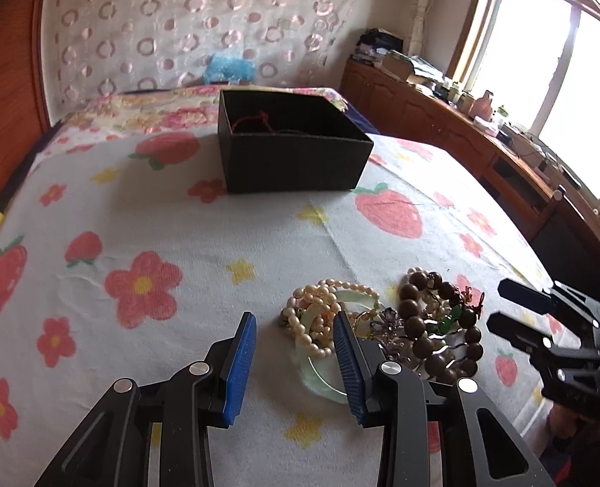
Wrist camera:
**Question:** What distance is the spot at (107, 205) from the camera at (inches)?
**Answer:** 7.0 in

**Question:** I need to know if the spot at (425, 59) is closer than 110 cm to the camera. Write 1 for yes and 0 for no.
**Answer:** 0

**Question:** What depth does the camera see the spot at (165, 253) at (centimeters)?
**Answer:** 16.3 cm

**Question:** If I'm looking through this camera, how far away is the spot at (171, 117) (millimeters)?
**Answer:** 887 mm

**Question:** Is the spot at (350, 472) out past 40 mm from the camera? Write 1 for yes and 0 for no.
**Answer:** 1

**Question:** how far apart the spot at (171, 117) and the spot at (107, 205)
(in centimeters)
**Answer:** 93.3 cm

